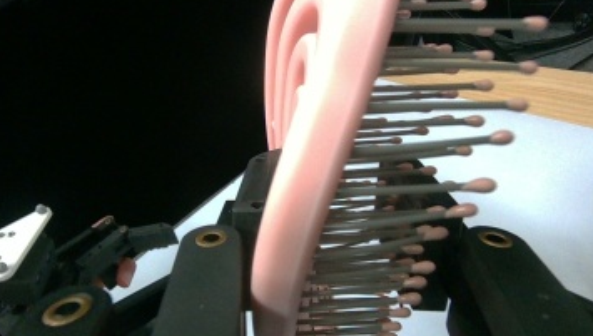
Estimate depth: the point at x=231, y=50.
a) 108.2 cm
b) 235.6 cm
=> a) 108.2 cm
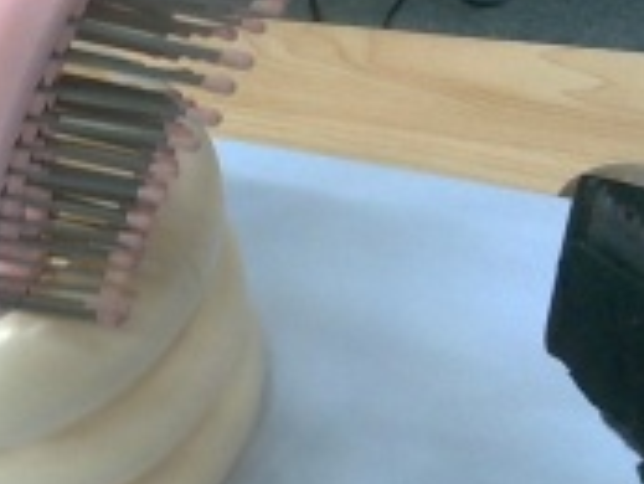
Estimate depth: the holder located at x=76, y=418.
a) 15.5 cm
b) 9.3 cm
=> a) 15.5 cm
